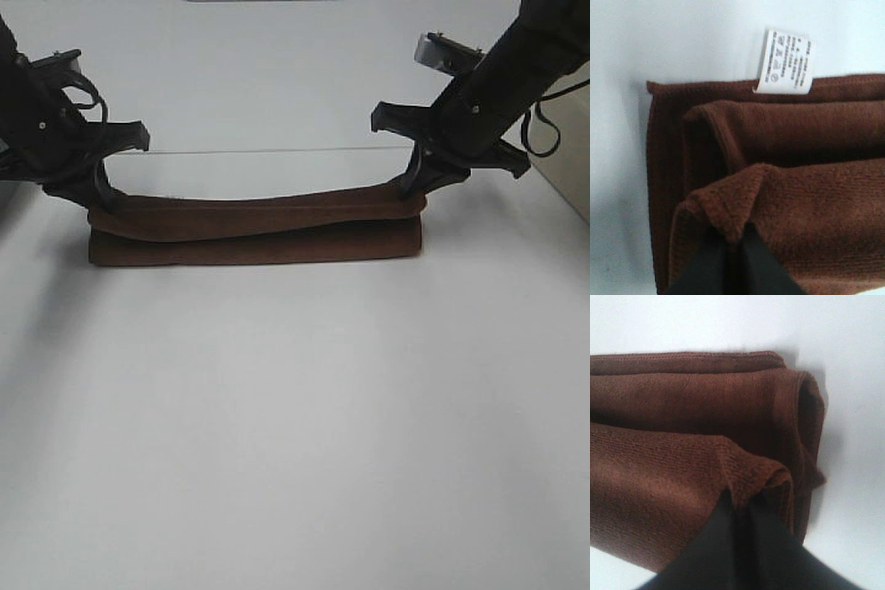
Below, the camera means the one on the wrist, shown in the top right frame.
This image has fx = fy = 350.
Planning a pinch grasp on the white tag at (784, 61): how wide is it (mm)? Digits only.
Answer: 28
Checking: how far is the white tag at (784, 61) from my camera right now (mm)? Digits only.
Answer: 186
